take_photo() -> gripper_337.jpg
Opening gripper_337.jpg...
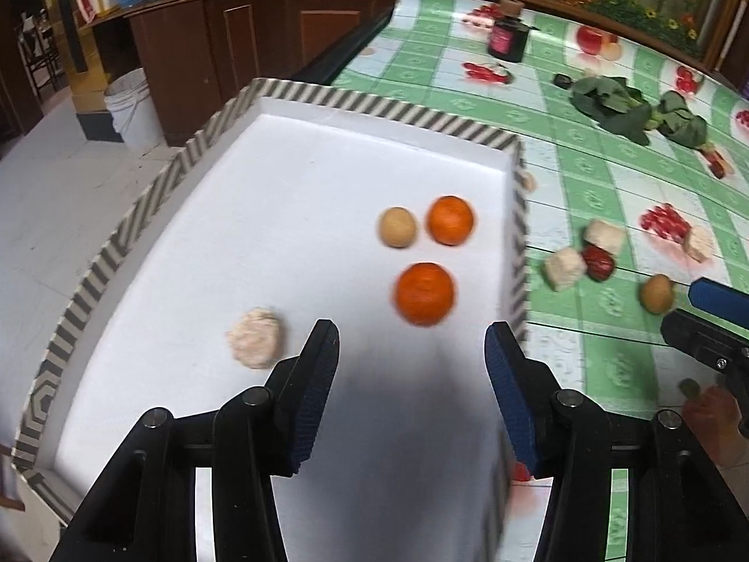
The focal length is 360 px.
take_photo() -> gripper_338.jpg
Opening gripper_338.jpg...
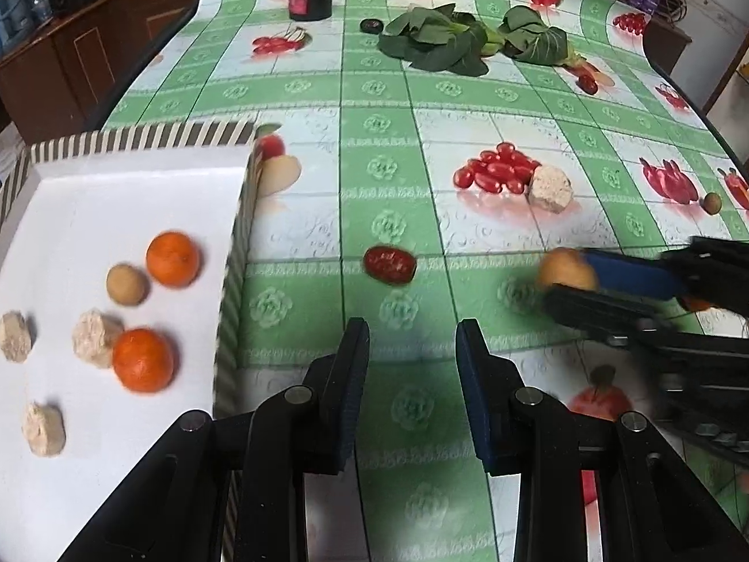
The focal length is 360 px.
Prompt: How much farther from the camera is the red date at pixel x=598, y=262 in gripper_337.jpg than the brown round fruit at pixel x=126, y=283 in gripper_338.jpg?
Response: 78 millimetres

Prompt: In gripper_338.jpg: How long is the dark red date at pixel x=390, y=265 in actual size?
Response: 29 millimetres

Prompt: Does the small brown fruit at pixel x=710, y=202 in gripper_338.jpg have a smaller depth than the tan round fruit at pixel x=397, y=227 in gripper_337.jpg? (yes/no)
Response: no

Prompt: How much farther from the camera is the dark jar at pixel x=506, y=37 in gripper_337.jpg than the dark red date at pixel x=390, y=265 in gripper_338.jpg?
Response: 245 millimetres

